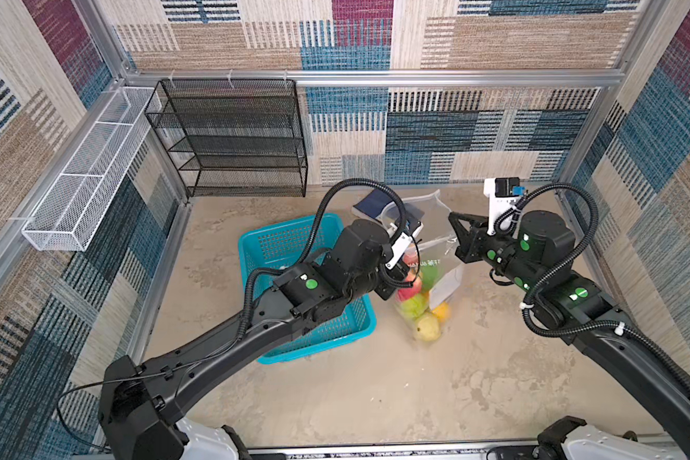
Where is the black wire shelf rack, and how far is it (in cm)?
(245, 137), 111.7 cm
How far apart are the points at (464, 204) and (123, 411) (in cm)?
98.0
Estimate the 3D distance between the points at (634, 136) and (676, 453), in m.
0.709
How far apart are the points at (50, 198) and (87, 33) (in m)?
0.396
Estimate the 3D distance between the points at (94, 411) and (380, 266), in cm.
72.1
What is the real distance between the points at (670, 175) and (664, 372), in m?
0.559
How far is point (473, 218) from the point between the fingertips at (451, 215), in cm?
7.2
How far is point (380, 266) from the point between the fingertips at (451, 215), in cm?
18.6
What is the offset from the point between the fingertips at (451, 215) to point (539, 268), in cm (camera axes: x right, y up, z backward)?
8.1, -7.9, 17.8
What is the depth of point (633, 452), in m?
0.541
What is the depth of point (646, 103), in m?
0.896
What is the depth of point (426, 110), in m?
1.067
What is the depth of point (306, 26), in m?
0.878
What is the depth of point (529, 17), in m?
0.870
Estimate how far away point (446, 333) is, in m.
0.927
